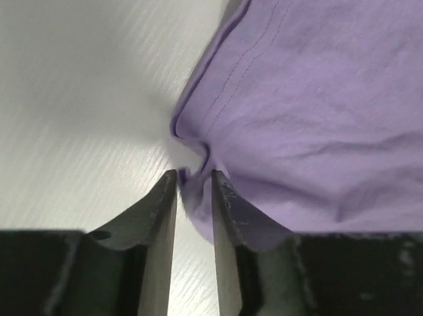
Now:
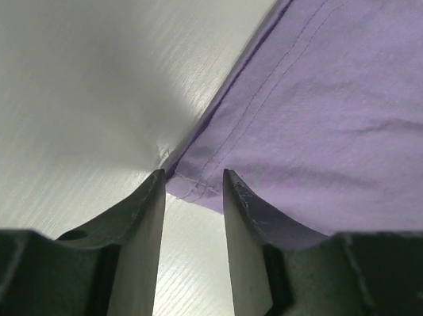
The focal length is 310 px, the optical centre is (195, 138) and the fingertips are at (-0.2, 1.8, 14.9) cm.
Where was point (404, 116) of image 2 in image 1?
[342, 139]
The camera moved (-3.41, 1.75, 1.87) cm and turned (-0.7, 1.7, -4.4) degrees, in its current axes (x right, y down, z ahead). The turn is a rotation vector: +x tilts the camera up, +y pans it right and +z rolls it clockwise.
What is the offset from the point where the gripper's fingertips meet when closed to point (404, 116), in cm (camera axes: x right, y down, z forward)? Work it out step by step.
Match in image 1: (342, 139)
Lens distortion: small
Without the rotation = (342, 139) rotated by (0.7, -1.7, 4.4) degrees = (331, 146)
Parallax in x = 331 - 404 = -73 px
Pixels from centre = 331 - 195 = 136 px
Depth = (focal length * move right - pixels from centre * move ahead) / parallax = (310 * (-3.41) - 136 * 1.87) / (-73) = (-1057.1 - 254.32) / (-73) = -1311.42 / (-73) = 18.0 cm
Right of the camera: about 12.4 cm
Down from the camera: about -1.3 cm
Offset = (right, down, depth) - fingertips = (12.4, -1.3, 18.0) - (-0.2, 1.8, 14.9) = (12.6, -3.1, 3.1) cm
Is that point where the fingertips would close? no
